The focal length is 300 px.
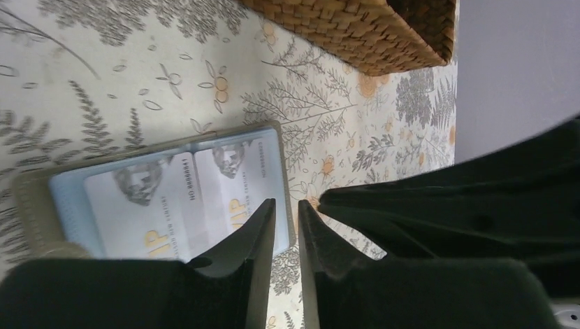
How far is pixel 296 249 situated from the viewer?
26.7 centimetres

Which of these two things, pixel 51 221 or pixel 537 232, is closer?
pixel 537 232

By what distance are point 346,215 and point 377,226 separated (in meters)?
0.018

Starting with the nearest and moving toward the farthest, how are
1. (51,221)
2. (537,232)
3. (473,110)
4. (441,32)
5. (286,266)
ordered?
(537,232) → (51,221) → (286,266) → (441,32) → (473,110)

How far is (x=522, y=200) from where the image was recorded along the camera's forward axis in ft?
0.402

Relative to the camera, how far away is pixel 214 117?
0.194 m

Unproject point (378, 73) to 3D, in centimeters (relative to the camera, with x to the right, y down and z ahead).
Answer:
(9.2, -9.5, 31.3)

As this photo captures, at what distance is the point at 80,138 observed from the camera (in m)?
0.141

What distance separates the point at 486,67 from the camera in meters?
0.591

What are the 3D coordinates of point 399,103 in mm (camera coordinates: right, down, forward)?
(147, -81, 402)

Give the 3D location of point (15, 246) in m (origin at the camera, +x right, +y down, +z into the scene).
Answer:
(-0.117, 0.035, 0.127)

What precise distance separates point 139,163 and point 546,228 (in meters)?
0.181

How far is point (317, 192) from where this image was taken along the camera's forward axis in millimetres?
284

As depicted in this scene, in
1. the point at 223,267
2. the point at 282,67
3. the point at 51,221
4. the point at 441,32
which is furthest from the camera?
the point at 441,32

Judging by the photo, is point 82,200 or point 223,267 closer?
point 223,267

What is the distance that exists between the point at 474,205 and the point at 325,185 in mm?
166

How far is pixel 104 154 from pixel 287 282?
181 millimetres

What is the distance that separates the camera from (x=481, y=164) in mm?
141

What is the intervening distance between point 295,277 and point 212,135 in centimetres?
15.4

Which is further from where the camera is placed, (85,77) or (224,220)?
(224,220)

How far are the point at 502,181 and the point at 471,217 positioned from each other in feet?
0.067

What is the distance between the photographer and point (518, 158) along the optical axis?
0.131 m

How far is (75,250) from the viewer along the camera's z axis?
0.449ft
